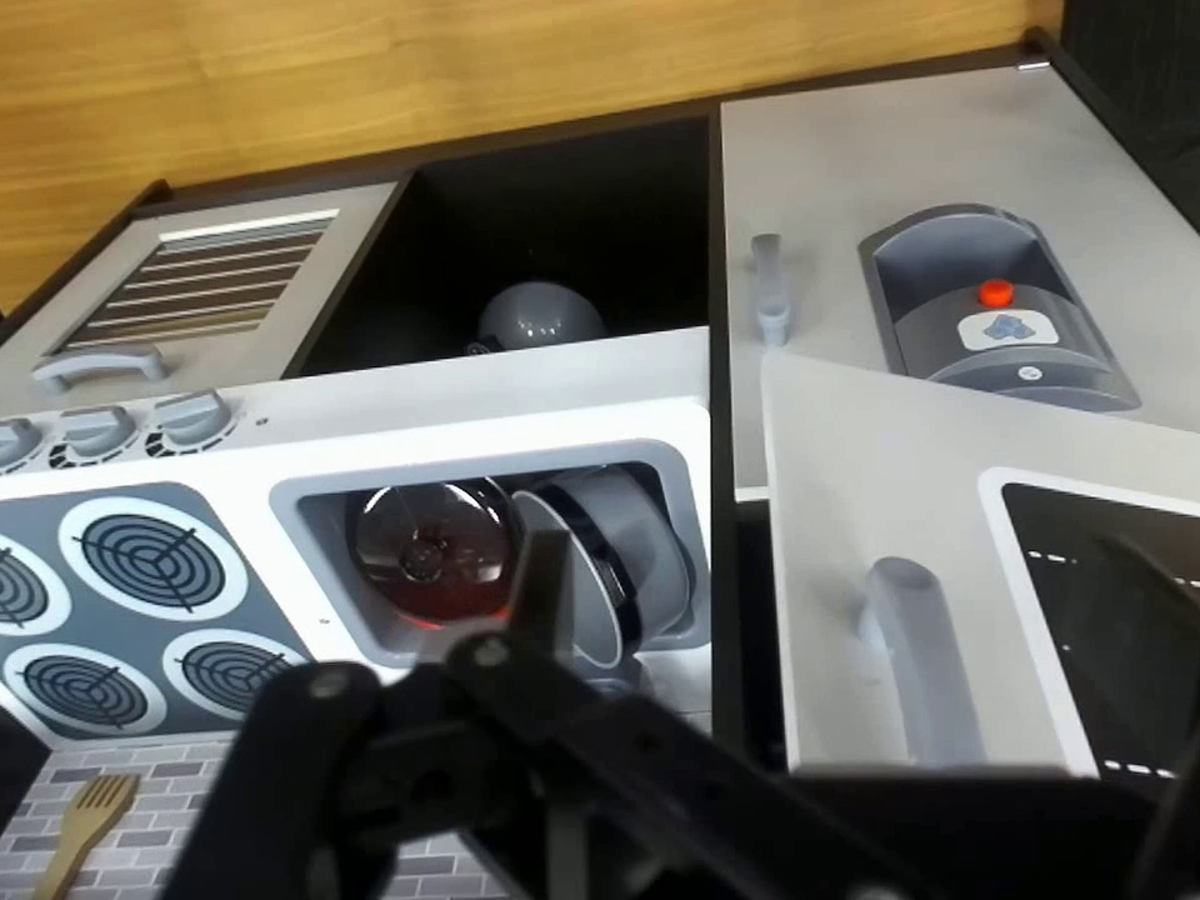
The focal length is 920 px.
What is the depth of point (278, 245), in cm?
82.2
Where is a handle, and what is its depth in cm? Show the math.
Pixel: (135, 358)
Endpoints: (33, 376), (163, 359)
Apparent span = sqrt((163 - 33)**2 + (376 - 359)**2) = 131 px
True span ~ 9.8 cm
Distance from the camera = focal length * true span / apparent span = 920 * 9.8 / 131 = 68.8 cm
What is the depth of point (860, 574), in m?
0.284
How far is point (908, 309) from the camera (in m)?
0.544
